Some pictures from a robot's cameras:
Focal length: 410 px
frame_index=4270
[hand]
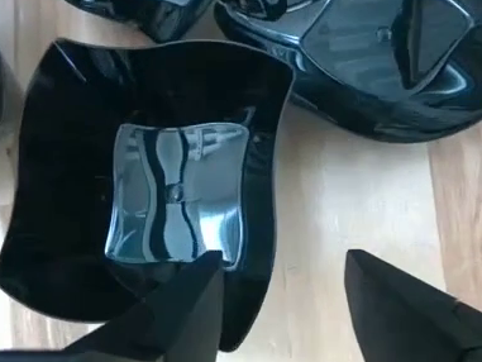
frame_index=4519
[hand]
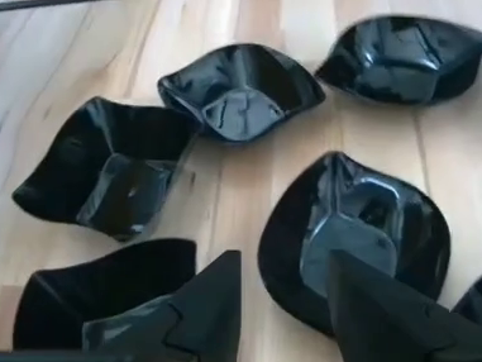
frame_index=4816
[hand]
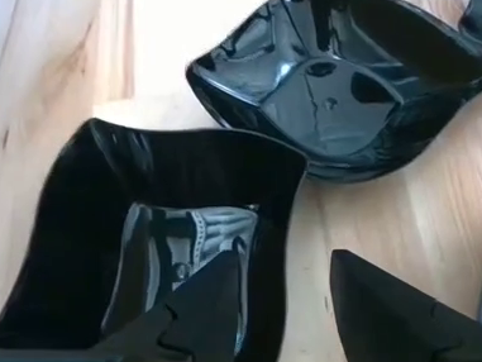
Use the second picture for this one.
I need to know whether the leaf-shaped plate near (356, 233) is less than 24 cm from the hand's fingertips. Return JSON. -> {"value": true}
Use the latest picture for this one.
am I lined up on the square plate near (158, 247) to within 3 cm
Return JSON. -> {"value": false}
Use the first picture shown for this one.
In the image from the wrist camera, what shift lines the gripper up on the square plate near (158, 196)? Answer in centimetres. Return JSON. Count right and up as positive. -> {"right_cm": -4.5, "up_cm": 0.3}
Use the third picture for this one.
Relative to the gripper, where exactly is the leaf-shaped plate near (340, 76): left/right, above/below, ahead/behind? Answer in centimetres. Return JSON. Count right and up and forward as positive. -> {"right_cm": 2.8, "up_cm": 4.6, "forward_cm": 8.1}
